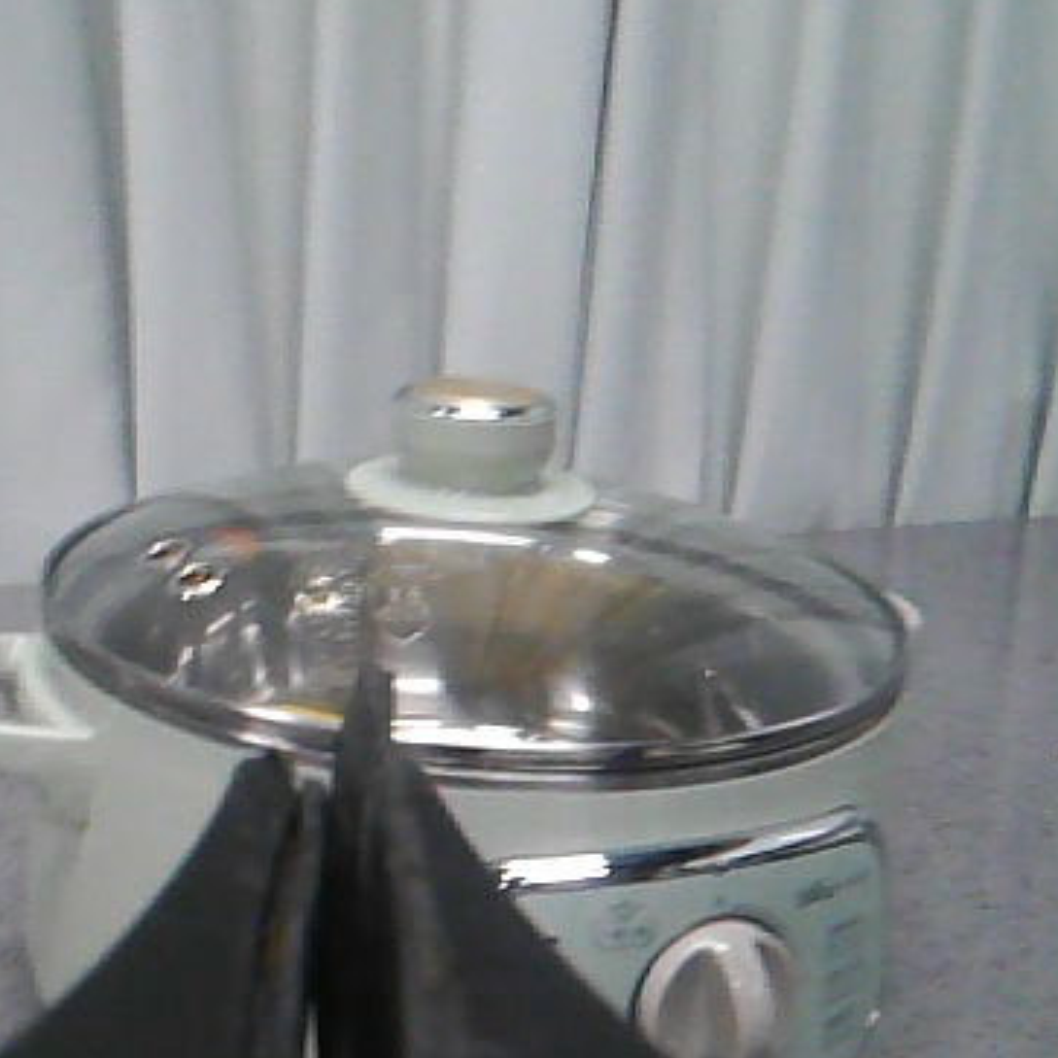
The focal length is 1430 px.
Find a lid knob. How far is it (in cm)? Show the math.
Position in the image: (470, 435)
Edge pixels: (394, 426), (553, 446)
Size in pixels = sqrt((553 - 394)**2 + (446 - 426)**2) = 160 px
Actual size ~ 4.4 cm
Distance from the camera = focal length * actual size / size in pixels = 1430 * 4.4 / 160 = 39.3 cm
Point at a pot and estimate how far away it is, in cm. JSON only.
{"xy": [683, 779], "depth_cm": 30.7}
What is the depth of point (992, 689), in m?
0.728
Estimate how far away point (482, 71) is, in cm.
81.3
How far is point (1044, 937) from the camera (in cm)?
50.1
